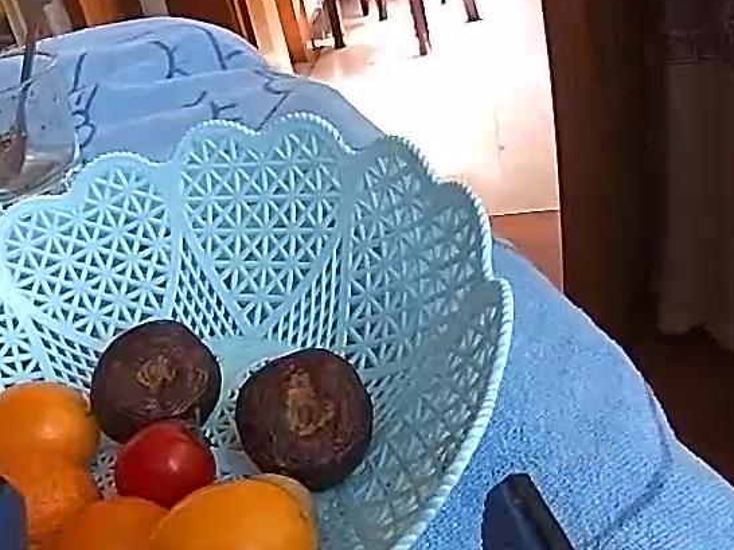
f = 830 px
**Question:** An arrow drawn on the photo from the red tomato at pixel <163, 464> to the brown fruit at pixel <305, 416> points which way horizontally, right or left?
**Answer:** right

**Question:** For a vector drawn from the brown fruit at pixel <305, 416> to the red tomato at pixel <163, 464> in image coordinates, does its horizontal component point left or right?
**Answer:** left

